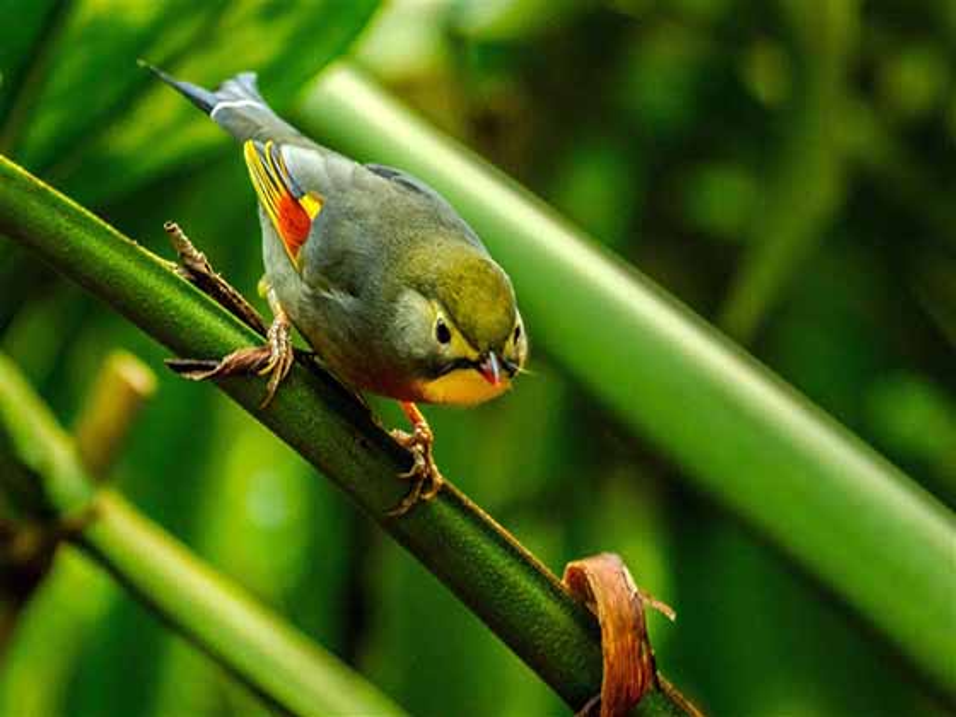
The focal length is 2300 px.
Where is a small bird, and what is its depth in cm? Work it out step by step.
Pixel: (366, 275)
Edge pixels: (144, 64), (472, 402)
Span in pixels = √((472 − 144)² + (402 − 64)²) = 471 px
True span ≈ 11.0 cm
Depth = focal length × true span ÷ span in pixels = 2300 × 11.0 ÷ 471 = 53.7 cm
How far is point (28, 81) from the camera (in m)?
0.534
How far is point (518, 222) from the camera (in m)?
0.573
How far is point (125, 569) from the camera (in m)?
0.547
